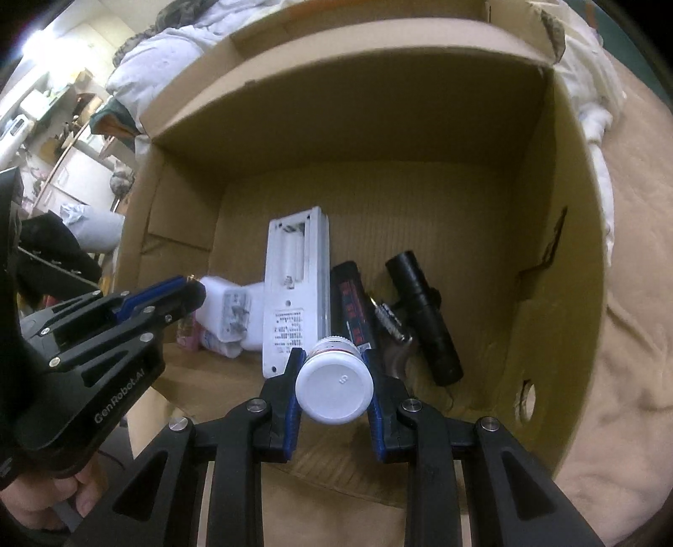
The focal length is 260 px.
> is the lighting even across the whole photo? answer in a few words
no, bright spot top left
> So how far away from us is the dark tube located at (x=353, y=307) in this picture? [mm] Answer in JSON.
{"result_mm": 163}
> How far off is the white charger located at (x=229, y=309) from whoever took this picture? [mm] Answer in JSON.
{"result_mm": 178}
> The black flashlight located at (x=425, y=320): less than 70 mm from camera? Answer in JSON.
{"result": false}
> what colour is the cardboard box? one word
brown
> what is distance of pixel (x=459, y=404) to the camera
[mm] Answer in JSON.
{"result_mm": 144}
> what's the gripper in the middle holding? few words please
a small container with a round lid
